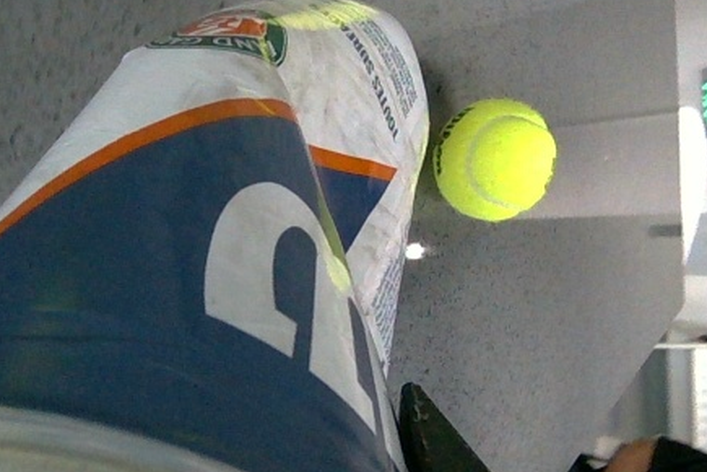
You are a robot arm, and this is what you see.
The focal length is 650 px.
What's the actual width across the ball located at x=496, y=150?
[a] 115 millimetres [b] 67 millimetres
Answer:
b
